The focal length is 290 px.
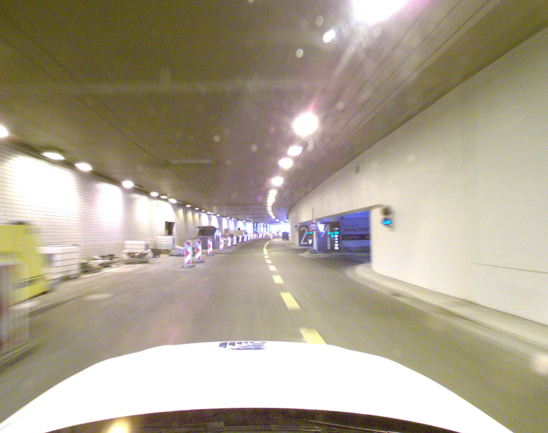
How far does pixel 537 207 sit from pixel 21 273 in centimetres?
733

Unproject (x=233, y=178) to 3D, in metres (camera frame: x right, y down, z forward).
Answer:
(-2.23, -2.00, 15.35)

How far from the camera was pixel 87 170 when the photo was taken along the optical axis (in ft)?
40.8

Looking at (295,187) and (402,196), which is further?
(295,187)

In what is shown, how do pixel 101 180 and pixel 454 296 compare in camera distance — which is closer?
pixel 454 296

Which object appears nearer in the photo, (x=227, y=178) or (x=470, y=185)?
(x=470, y=185)

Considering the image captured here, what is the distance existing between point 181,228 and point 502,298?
26.3m

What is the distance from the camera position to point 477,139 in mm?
6062

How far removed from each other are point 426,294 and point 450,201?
6.85ft

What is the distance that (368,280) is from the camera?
9.46 m

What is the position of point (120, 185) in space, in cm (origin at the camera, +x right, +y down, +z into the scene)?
(-878, -175, 1562)

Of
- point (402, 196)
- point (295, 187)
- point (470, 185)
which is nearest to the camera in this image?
point (470, 185)

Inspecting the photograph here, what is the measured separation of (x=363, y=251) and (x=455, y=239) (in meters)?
13.7

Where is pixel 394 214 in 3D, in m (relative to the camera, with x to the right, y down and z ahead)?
(3.48, -0.03, 9.19)

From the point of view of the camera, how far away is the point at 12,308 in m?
3.11

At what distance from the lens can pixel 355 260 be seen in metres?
16.0

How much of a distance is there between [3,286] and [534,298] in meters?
7.48

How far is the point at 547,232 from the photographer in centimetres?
479

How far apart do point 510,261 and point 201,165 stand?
34.3ft

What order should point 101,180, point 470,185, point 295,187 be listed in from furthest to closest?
point 295,187 > point 101,180 > point 470,185

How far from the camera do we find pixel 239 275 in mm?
10122

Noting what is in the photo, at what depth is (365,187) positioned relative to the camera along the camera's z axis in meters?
11.2

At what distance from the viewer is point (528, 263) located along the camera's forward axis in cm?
507
